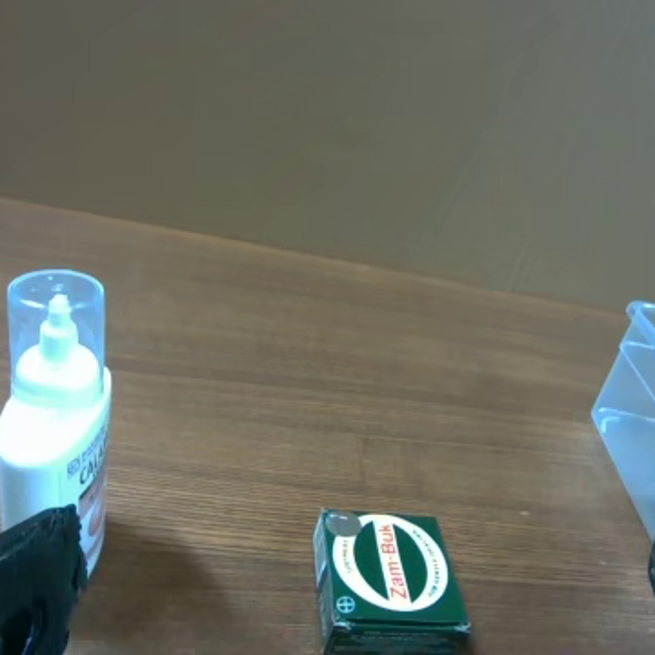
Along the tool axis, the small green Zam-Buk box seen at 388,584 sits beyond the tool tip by 0.11 m.
